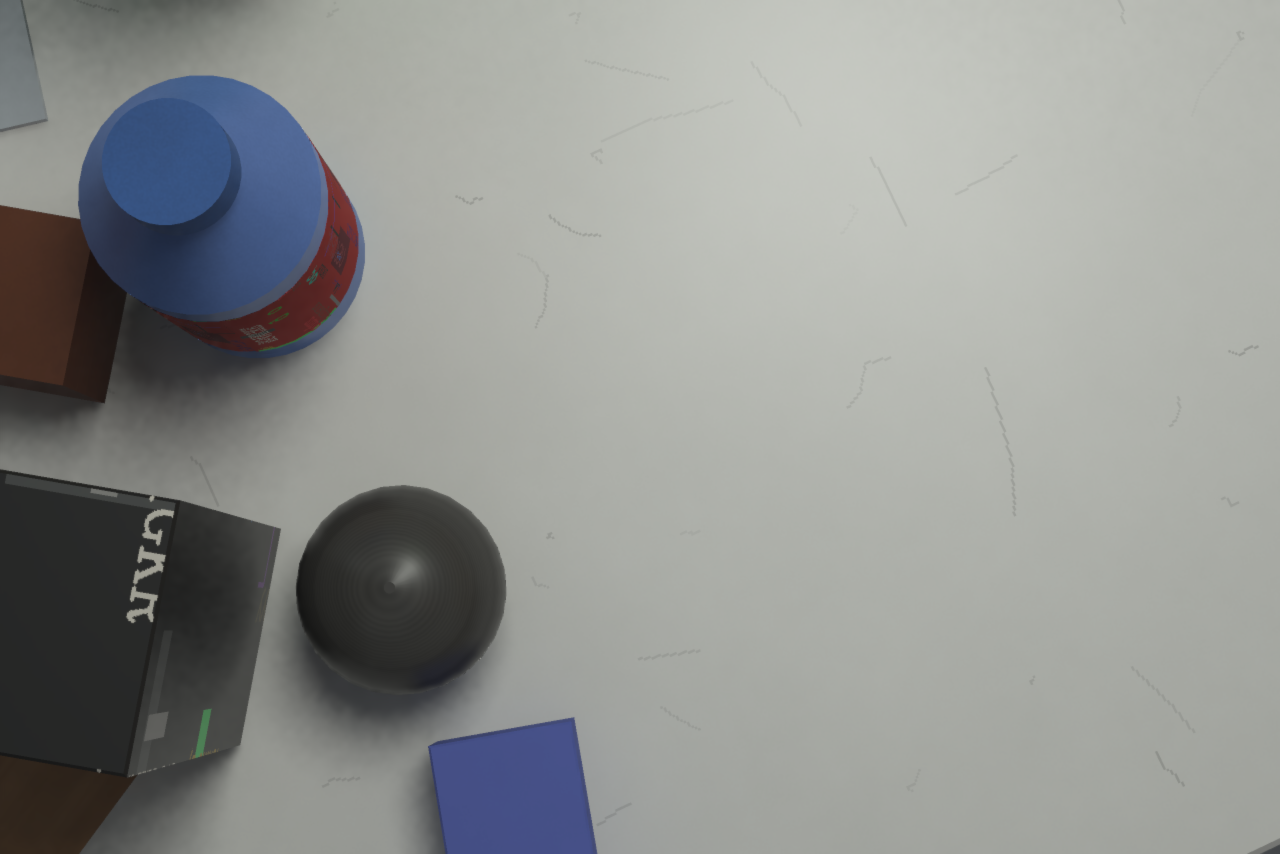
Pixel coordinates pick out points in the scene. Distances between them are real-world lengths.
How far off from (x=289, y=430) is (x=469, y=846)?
130 millimetres

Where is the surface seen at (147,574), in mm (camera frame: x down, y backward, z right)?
(33, -472, -109)

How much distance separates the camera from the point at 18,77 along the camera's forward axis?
2.026 feet

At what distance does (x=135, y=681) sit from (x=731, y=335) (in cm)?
21.5

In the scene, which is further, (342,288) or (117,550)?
(342,288)

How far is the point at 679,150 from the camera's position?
619 millimetres

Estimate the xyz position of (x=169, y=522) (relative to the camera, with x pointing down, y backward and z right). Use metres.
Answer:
(0.021, -0.473, -0.105)

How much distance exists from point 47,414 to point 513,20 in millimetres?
176

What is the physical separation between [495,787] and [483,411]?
0.356 feet

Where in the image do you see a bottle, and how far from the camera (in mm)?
[221, 216], 505 mm

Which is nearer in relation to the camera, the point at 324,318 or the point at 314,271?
the point at 314,271

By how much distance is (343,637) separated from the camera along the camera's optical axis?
55.5 cm

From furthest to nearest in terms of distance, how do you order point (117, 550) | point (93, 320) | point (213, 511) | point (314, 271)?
point (93, 320) → point (314, 271) → point (213, 511) → point (117, 550)

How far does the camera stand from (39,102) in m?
0.617

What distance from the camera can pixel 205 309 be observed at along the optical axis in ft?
1.728

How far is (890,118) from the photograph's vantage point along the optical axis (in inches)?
24.39

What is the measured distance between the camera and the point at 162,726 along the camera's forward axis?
496mm

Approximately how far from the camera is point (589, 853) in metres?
0.571
